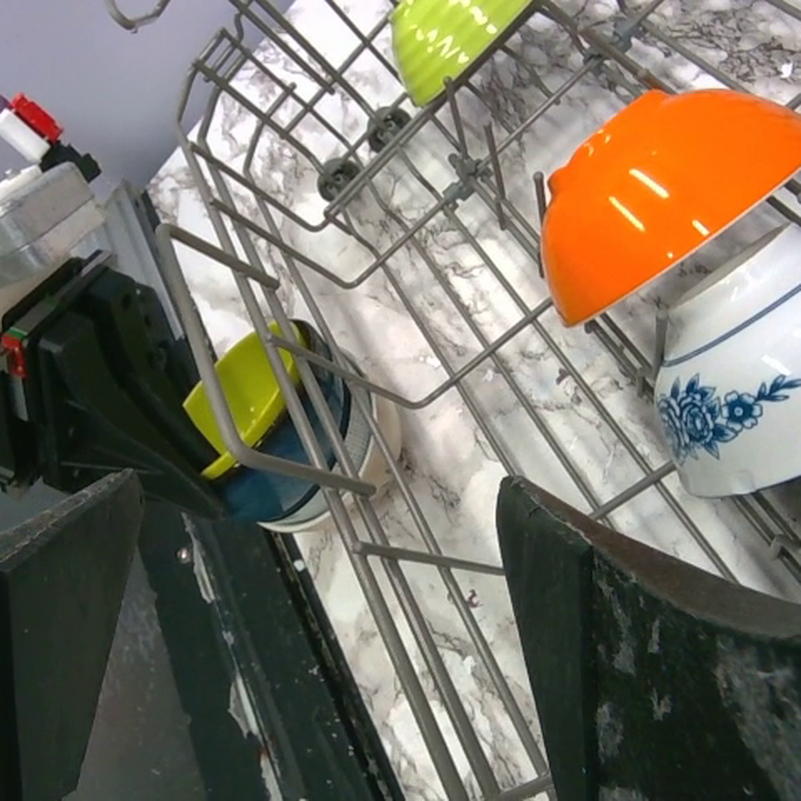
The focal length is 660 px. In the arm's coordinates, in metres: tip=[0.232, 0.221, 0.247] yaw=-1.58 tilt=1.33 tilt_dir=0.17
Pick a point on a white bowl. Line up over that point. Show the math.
White bowl: at (763, 379)
Going straight down, the gripper lands at: (612, 590)
Gap right in the image ≈ 0.088 m
Gap up in the image ≈ 0.041 m
Image right, in the arm's axes = (cos(yaw), sin(yaw)) = (cos(-1.58), sin(-1.58)) = (-0.009, -1.000)
Image up, in the arm's axes = (-sin(yaw), cos(yaw)) = (1.000, -0.009)
Move = gap right × image right + gap up × image up = 0.088 × (-0.009, -1.000) + 0.041 × (1.000, -0.009) = (0.040, -0.088) m
New position = tip + move = (0.232, 0.221) + (0.040, -0.088) = (0.272, 0.133) m
Length of the move = √(0.040² + (-0.088)²) = 0.097 m
Already lined up (within 0.02 m)? 0.097 ≥ 0.02, so no
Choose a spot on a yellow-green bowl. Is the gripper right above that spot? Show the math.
Yellow-green bowl: at (438, 34)
Going straight down, the gripper lands at: (612, 590)
Gap right in the image ≈ -0.013 m
Gap up in the image ≈ 0.289 m
Image right, in the arm's axes = (cos(yaw), sin(yaw)) = (cos(-1.58), sin(-1.58)) = (-0.009, -1.000)
Image up, in the arm's axes = (-sin(yaw), cos(yaw)) = (1.000, -0.009)
Move = gap right × image right + gap up × image up = -0.013 × (-0.009, -1.000) + 0.289 × (1.000, -0.009) = (0.289, 0.010) m
New position = tip + move = (0.232, 0.221) + (0.289, 0.010) = (0.521, 0.231) m
Length of the move = √(0.289² + 0.010²) = 0.289 m
Lined up (within 0.02 m)? 0.289 ≥ 0.02, so no
